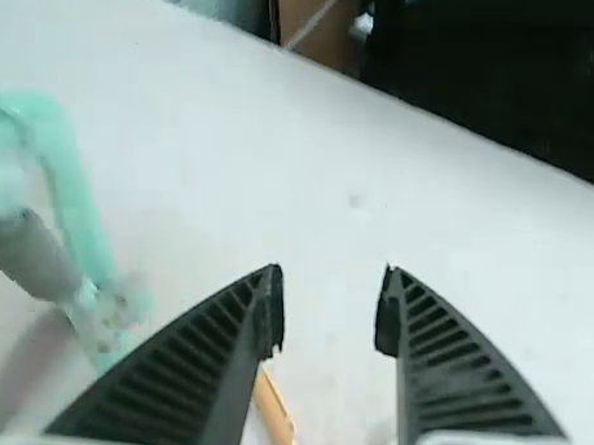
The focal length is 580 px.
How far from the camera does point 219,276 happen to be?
1.362ft

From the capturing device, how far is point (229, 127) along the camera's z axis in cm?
52.2

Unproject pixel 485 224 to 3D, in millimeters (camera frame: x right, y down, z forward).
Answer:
(151, 2, 462)

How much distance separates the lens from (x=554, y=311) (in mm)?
416

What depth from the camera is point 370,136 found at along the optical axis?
1.705 ft

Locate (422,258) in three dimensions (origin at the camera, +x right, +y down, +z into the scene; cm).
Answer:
(9.3, 2.6, 43.3)

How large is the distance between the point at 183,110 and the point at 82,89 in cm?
8.9

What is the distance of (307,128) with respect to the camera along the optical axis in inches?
20.44

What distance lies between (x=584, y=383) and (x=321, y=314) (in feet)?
0.60

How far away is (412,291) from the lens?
126mm

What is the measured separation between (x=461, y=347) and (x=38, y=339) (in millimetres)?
320

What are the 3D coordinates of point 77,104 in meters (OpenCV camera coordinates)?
(-0.191, -0.103, 0.509)

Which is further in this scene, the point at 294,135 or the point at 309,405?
the point at 294,135

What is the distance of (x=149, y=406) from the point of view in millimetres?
91

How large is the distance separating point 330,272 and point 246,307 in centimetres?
30.1

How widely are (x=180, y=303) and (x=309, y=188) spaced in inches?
5.62

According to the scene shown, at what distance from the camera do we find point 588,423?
0.38 meters

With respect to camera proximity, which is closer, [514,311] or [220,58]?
[514,311]

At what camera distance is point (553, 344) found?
0.40 meters

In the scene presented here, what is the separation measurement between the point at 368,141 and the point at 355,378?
22.3 centimetres

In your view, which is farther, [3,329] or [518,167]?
[518,167]
